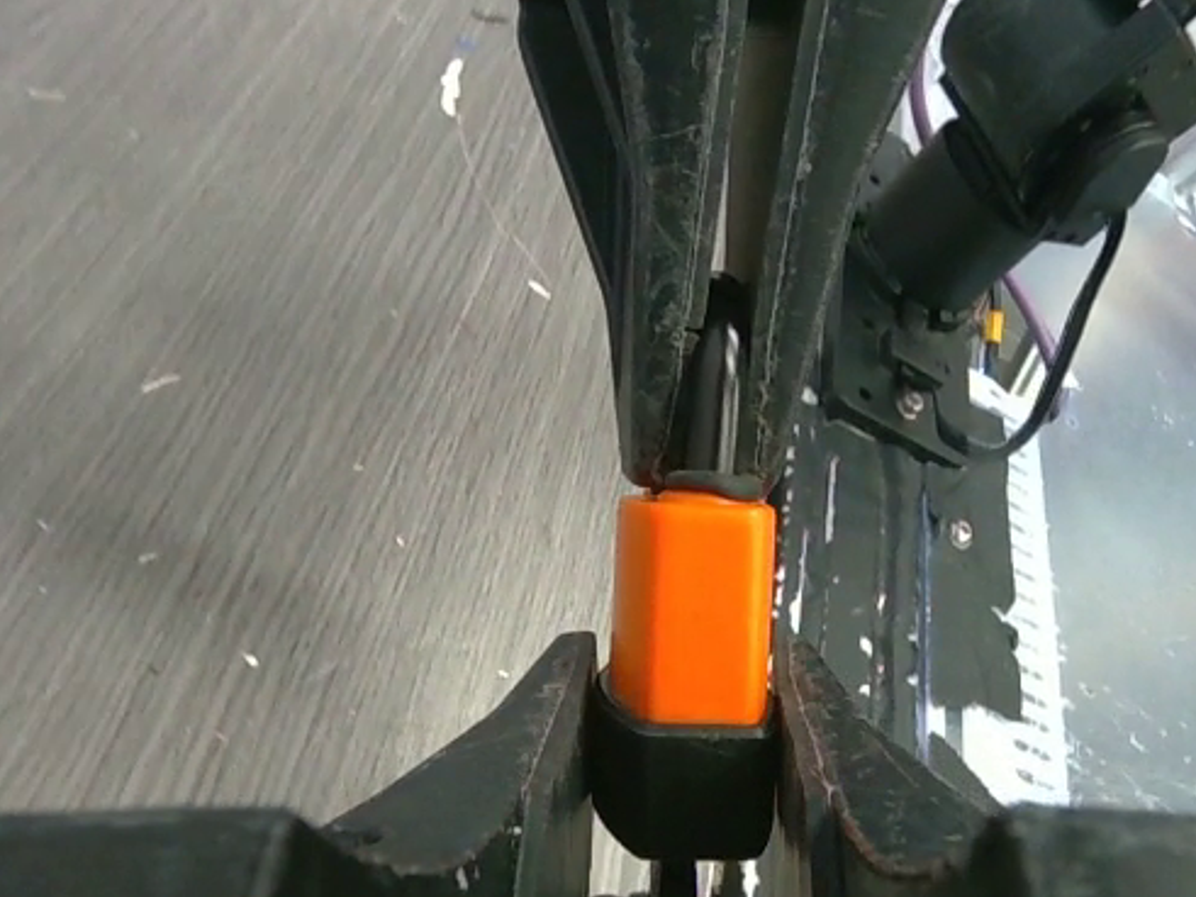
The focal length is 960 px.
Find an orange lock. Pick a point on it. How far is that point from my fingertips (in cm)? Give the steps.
Where the fingertips would meet: pixel (675, 657), depth ≈ 14.9 cm
Orange lock: pixel (697, 554), depth ≈ 10.8 cm
Forward = object depth - fingertip depth = 10.8 - 14.9 = -4.1 cm
Right of the fingertips ≈ 0.3 cm
Down from the fingertips ≈ -1.6 cm
Straight-line distance = sqrt(forward^2 + right^2 + down^2) = sqrt((-4.1)^2 + 0.3^2 + (-1.6)^2) = 4.4 cm
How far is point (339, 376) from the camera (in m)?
0.265
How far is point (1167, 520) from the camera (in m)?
0.457
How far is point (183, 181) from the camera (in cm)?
26.8
